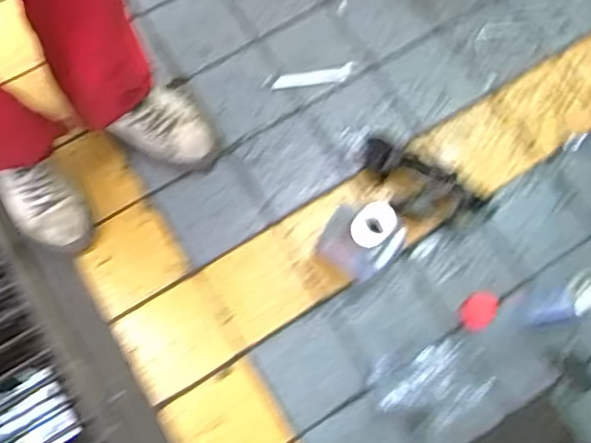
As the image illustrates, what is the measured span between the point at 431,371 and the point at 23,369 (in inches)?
25.63

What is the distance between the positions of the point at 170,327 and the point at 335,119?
459 millimetres

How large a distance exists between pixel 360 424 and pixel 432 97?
585mm

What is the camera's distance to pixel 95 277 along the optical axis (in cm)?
95.5

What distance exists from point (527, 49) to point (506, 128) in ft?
0.50

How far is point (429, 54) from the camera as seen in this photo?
3.675 feet

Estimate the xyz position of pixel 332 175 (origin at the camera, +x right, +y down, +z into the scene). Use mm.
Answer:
(64, -80, 1023)

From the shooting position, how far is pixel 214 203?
998 mm

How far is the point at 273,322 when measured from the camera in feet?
3.12

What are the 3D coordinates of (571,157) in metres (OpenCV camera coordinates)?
(0.498, -0.115, 1.070)

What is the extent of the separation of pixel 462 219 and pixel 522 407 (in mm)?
320

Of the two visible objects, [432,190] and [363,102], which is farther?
[363,102]

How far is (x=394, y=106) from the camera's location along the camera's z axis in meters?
1.07

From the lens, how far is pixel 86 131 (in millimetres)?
964

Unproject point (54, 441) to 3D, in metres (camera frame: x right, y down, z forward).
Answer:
(-0.382, 0.349, 0.927)

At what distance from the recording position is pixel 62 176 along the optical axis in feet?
3.15

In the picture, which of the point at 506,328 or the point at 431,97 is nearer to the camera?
the point at 506,328

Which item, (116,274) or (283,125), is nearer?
(116,274)

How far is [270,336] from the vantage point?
0.96 metres

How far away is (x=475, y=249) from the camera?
1.01 m

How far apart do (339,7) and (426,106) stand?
0.852 feet
